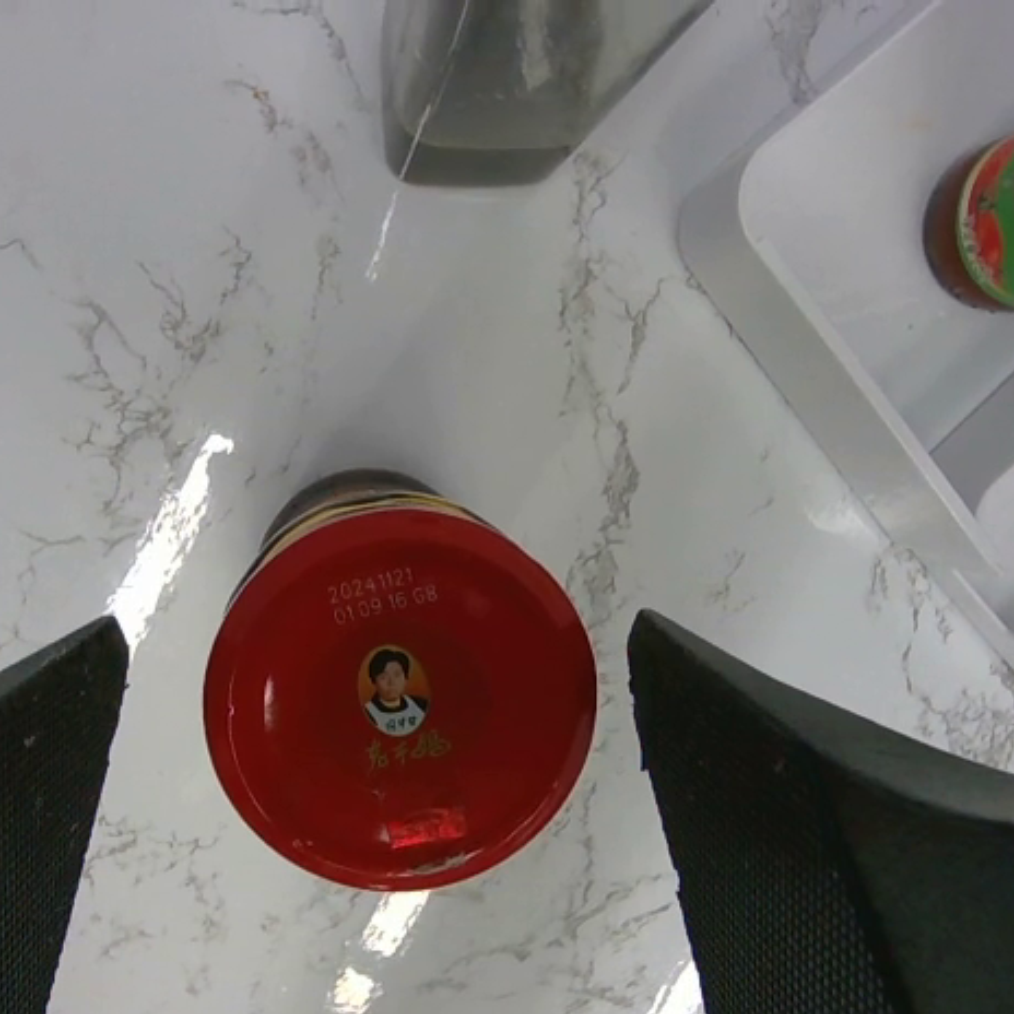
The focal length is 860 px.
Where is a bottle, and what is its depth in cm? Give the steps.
Pixel: (997, 208)
Endpoints: (996, 143), (996, 309)
Span in the image = 309 − 143 = 166 px
Physical span ≈ 4.8 cm
Depth = focal length × physical span / span in the image = 860 × 4.8 / 166 = 24.9 cm
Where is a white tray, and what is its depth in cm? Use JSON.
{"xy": [934, 398], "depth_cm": 27.7}
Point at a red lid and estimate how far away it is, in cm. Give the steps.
Pixel: (401, 687)
Endpoints: (261, 836), (535, 562)
Span in the image = √((535 − 261)² + (836 − 562)²) = 387 px
Physical span ≈ 6.4 cm
Depth = focal length × physical span / span in the image = 860 × 6.4 / 387 = 14.2 cm
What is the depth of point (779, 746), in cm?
9.0
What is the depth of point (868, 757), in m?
0.08
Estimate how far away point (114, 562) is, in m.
0.27
